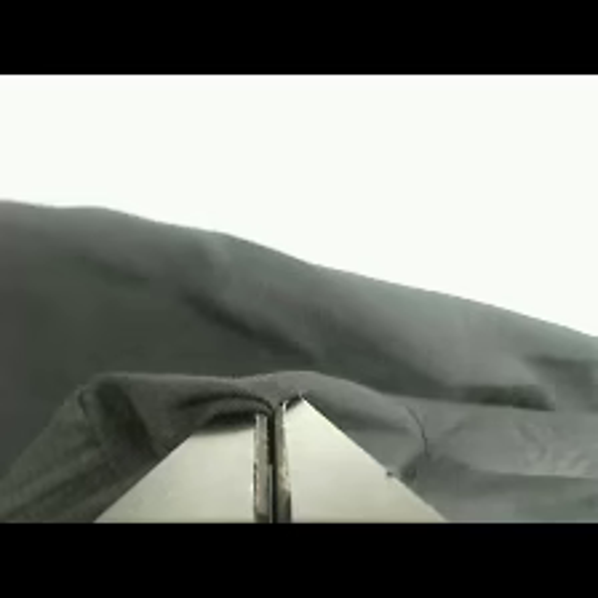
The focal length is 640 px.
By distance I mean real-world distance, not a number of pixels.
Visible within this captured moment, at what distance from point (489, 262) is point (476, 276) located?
15mm

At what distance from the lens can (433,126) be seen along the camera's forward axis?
1.123 feet

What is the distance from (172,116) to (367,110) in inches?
4.20

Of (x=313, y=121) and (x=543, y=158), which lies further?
(x=543, y=158)

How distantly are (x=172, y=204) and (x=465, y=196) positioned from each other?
0.638ft

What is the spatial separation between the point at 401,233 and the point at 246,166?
0.108 metres

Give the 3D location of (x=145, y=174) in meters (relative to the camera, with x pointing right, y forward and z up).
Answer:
(-0.049, 0.236, 0.050)

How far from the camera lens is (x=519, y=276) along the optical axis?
1.387 ft

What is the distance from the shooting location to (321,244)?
0.301 meters

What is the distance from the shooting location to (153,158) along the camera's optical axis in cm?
23.7

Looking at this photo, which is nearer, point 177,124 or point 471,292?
point 177,124

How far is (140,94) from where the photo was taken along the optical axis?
0.230 meters

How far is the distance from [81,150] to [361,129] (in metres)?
0.141

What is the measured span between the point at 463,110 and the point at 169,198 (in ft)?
0.631

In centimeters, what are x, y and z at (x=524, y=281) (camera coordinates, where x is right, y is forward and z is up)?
(16.4, 42.9, 1.9)

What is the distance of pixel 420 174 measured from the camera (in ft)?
1.117

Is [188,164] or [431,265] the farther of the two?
[431,265]

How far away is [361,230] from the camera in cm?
31.8

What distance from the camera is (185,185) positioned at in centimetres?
24.8

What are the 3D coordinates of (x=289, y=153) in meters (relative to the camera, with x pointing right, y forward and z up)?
(0.005, 0.280, 0.068)

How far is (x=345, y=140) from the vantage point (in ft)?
0.985
